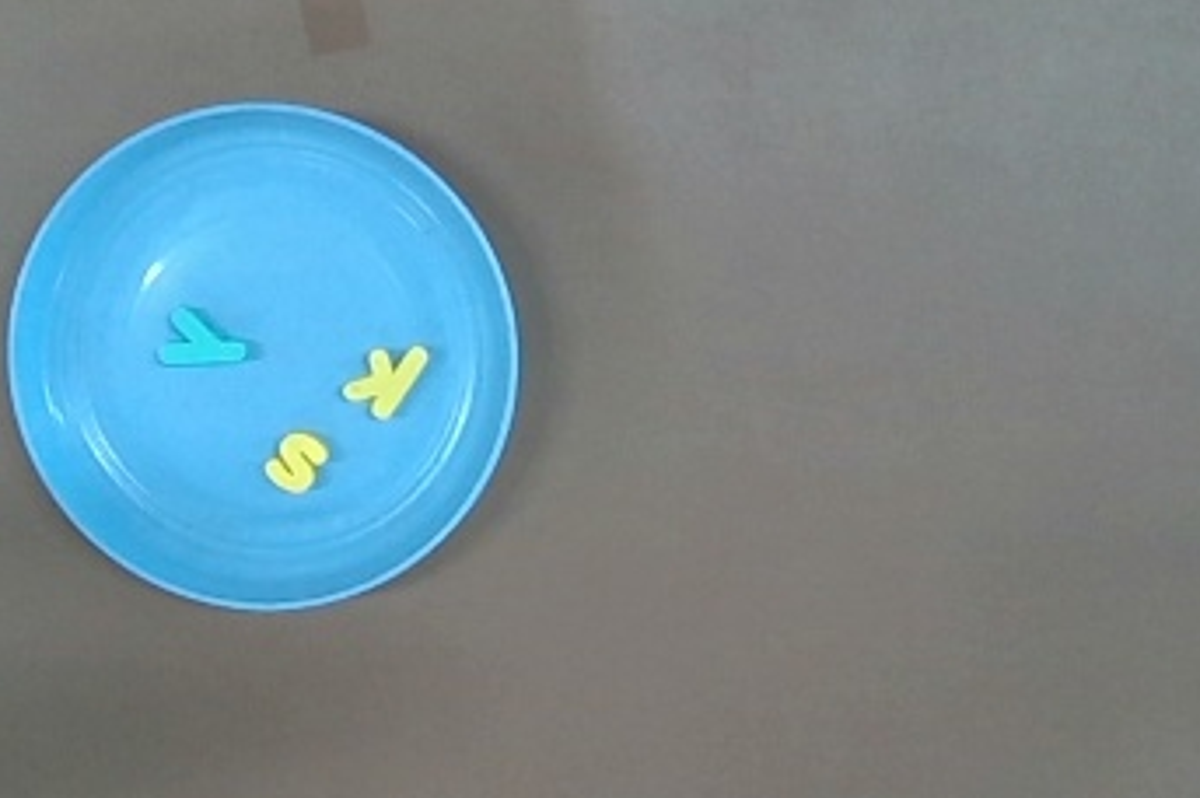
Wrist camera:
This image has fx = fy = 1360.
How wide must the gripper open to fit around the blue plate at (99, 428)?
19.9 centimeters
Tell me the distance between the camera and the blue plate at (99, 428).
54.4 centimeters
